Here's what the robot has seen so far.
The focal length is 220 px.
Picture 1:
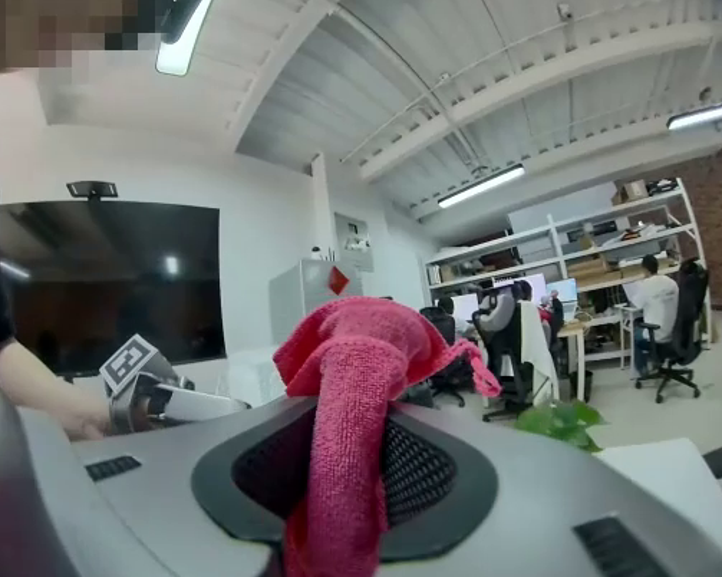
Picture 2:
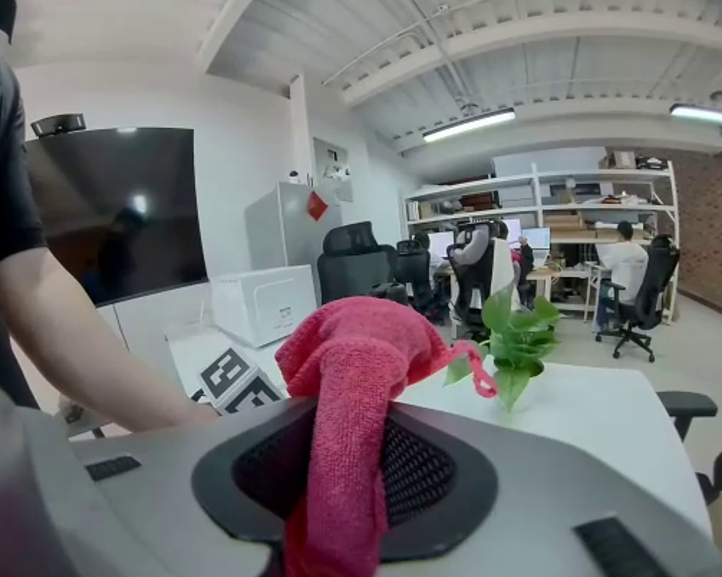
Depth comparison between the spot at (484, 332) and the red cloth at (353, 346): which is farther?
spot at (484, 332)

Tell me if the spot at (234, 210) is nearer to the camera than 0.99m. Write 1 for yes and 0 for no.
0

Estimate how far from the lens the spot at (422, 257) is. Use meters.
2.18

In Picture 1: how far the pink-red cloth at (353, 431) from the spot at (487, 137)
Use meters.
2.96

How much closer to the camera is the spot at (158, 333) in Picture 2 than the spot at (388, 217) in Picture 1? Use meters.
1.97

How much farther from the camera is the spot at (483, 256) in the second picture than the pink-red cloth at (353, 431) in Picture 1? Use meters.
1.32

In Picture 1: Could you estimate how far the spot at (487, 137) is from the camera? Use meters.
1.98

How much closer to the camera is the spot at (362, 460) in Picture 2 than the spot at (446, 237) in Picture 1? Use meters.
3.90

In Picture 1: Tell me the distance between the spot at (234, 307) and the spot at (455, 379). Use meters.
2.30

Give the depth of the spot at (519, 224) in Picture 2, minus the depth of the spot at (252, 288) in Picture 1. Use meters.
0.53

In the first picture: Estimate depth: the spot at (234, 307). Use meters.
1.42

